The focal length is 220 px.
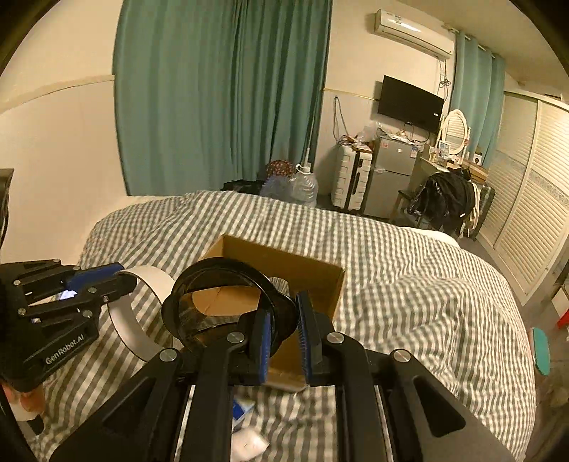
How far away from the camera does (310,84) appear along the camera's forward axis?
1.84 metres

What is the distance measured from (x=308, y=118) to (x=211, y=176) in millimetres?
1172

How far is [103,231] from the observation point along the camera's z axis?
50.6 centimetres

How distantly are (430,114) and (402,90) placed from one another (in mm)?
410

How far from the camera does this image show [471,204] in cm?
102.9

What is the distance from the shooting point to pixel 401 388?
4.6cm

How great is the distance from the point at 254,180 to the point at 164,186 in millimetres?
1401

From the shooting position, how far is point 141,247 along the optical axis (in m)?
0.37

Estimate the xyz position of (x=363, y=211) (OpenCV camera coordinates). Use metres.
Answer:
(0.784, -0.269, 2.059)

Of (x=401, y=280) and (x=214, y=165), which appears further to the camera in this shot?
(x=214, y=165)

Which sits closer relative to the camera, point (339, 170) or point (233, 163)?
point (339, 170)

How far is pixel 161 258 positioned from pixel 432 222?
155.5cm

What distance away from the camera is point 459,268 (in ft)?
1.67

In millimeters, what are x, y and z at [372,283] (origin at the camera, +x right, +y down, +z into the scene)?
(194, 99, 449)

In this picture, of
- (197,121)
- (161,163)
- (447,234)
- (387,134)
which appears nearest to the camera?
(161,163)

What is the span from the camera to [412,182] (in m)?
1.86

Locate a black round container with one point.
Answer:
(220, 284)

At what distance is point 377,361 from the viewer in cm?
6.3
